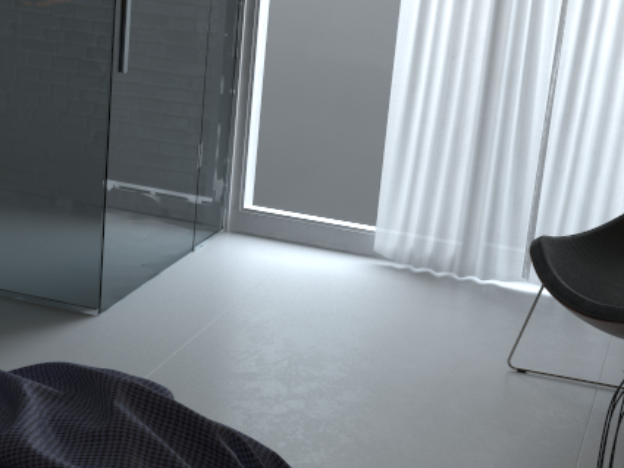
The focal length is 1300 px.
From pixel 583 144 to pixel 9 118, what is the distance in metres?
2.12

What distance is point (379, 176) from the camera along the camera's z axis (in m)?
5.30

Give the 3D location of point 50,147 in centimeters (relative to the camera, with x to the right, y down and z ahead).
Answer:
(-87, -29, 429)

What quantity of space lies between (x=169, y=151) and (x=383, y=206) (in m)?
0.94

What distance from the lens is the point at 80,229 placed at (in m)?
4.33

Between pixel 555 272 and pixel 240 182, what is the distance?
179 cm

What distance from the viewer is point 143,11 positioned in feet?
14.1

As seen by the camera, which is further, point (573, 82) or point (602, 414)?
point (573, 82)

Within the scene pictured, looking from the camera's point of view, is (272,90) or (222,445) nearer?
(222,445)

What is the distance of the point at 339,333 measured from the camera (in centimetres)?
444

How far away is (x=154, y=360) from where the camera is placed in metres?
4.06

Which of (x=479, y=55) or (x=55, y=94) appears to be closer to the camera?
(x=55, y=94)

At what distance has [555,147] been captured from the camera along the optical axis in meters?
4.93

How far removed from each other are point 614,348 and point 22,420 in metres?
2.89

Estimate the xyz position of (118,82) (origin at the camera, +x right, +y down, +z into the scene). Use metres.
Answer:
(-0.63, -0.49, 4.21)

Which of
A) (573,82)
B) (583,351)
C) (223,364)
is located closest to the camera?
(223,364)

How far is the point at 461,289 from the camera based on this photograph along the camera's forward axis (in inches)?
198

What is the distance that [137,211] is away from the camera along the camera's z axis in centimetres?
455

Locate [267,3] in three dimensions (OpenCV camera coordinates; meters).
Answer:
(-0.18, -0.93, 5.26)

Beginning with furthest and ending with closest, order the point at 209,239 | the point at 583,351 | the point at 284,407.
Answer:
the point at 209,239 > the point at 583,351 > the point at 284,407

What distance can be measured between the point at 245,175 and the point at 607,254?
5.62ft

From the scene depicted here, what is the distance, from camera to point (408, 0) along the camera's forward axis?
4.96 metres

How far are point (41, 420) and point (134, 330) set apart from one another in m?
2.12
